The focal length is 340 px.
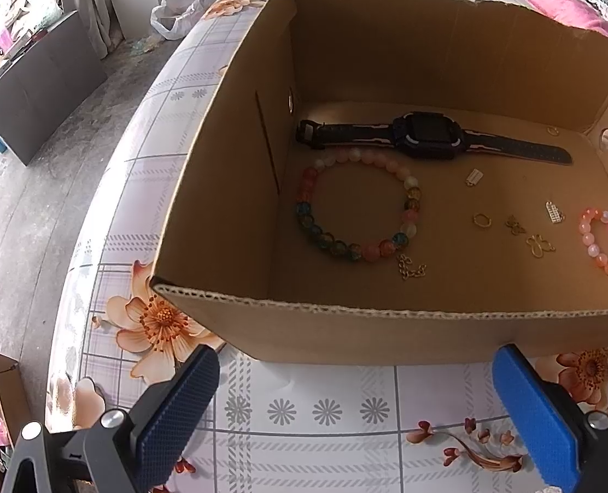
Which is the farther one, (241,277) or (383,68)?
(383,68)

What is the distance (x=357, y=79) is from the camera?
0.244m

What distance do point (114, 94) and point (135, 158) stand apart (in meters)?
1.235

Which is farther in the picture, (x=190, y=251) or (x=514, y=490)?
(x=514, y=490)

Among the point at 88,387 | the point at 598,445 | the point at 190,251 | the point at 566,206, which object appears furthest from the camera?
the point at 566,206

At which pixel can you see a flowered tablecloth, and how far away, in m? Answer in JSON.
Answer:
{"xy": [331, 414], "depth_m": 0.160}

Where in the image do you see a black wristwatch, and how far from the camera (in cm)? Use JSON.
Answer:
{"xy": [427, 138], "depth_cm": 22.2}

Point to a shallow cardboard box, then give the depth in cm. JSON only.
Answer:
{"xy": [462, 321], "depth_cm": 7.2}

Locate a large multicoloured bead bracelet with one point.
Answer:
(358, 209)

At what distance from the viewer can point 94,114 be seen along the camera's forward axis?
3.597 feet

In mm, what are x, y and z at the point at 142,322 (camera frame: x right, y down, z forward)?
(-102, 46, 189)

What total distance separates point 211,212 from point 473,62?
0.750 feet

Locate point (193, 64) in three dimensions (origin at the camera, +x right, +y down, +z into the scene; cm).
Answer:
(-13.1, -20.5, 32.7)

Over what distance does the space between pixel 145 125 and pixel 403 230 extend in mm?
251

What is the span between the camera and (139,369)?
17.5 centimetres

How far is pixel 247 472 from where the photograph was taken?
148mm

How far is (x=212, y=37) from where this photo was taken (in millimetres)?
359

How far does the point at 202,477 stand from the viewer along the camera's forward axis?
5.78 inches

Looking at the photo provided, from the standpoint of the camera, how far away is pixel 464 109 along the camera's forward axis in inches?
9.85

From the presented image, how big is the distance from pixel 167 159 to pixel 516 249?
270mm

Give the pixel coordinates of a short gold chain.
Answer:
(404, 267)

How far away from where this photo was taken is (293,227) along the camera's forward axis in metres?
0.211
